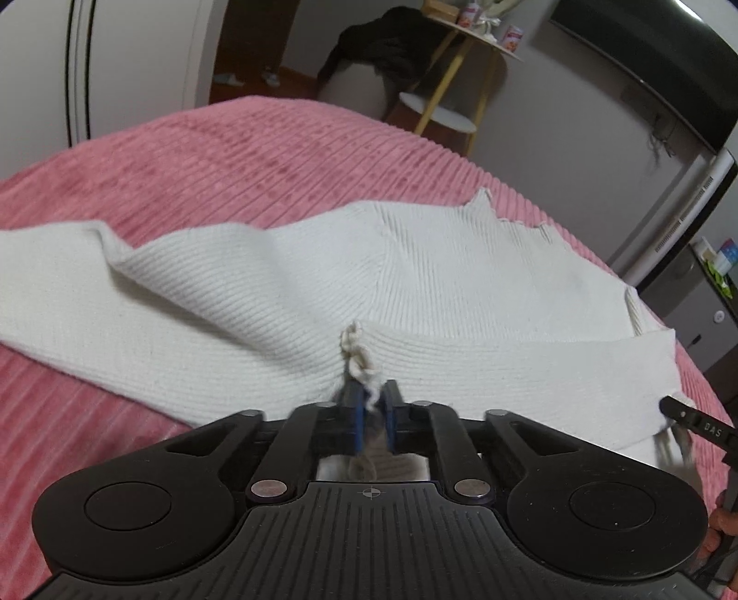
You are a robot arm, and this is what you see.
Q: For the log: distance between pixel column 477, row 148 and pixel column 530, row 90 (cm)? Digits only.
A: 43.5
Q: Guess how far pixel column 477, row 148 is from the lens. (in cm) Digits only.
A: 158.6
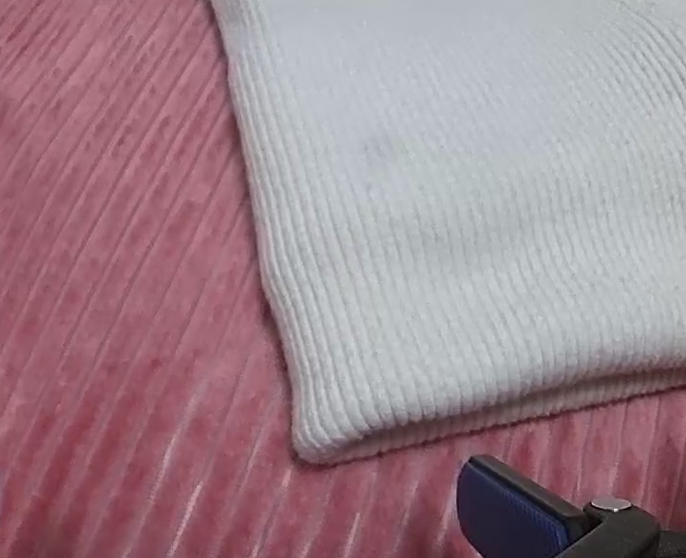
Q: For the log: distance between pixel column 433, row 554 and pixel column 629, row 471 (cm)? Digits only.
A: 6.8
Q: Guess how far pixel column 233, row 476 is from the lens. (in cm) Digits only.
A: 20.6
